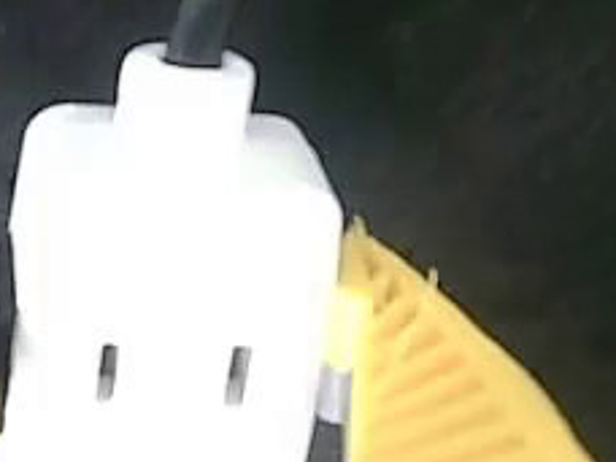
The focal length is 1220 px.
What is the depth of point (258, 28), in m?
0.137
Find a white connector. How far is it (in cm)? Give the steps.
Position in the image: (174, 222)
Endpoints: (18, 322), (322, 350)
Apparent size = sqrt((322 - 18)^2 + (350 - 322)^2) = 305 px
Real size: about 3.0 cm
Depth = focal length * real size / apparent size = 1220 * 3.0 / 305 = 12.0 cm
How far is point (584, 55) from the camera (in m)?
0.138
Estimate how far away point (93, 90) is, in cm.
13.8
